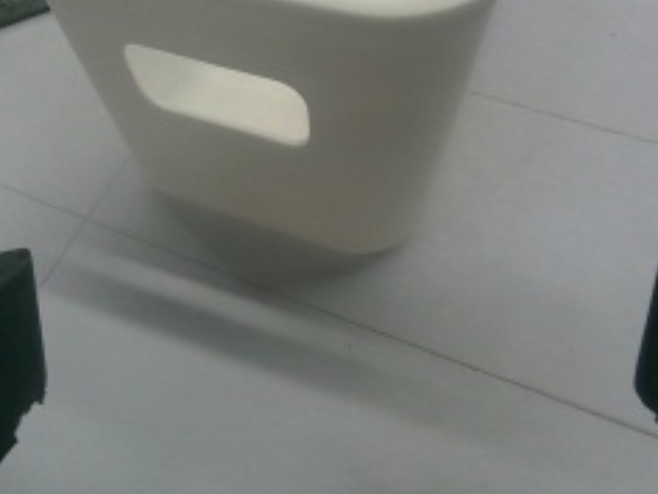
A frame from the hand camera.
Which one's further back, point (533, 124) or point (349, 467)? point (533, 124)
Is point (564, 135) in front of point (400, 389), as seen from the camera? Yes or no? no
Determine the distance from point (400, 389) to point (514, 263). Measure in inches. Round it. 2 inches
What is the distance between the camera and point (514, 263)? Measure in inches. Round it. 7 inches
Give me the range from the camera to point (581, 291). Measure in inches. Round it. 7 inches
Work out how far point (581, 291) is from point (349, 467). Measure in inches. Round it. 3 inches
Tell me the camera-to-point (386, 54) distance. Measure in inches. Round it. 4 inches
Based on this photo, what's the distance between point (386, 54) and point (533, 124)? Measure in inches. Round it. 5 inches
